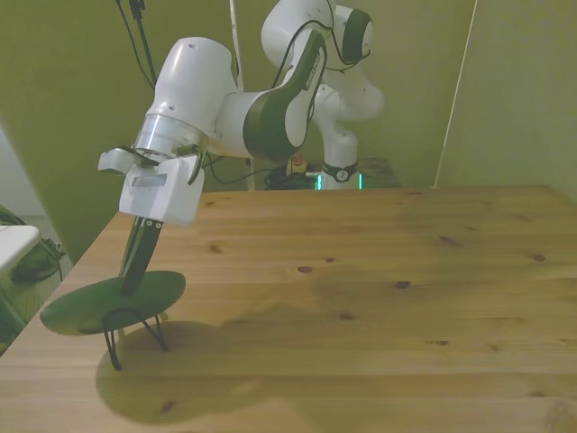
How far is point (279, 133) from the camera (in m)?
0.463
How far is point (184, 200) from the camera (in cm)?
37.5
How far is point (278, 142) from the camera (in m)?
0.468
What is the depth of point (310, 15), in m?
0.601
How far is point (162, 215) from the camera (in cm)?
36.8
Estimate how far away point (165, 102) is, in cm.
42.9
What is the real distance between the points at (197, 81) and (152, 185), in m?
0.139
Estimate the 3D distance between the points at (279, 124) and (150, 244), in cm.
22.5
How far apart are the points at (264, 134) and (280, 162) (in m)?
0.057
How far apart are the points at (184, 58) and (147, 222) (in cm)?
20.7
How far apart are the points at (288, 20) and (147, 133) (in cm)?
31.5
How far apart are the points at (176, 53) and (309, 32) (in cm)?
23.2
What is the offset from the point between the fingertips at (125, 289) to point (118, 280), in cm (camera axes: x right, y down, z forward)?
-0.7, -1.1, -0.3
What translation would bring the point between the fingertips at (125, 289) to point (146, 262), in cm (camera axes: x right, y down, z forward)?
2.7, -3.3, -0.2
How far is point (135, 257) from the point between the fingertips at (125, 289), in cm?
4.6
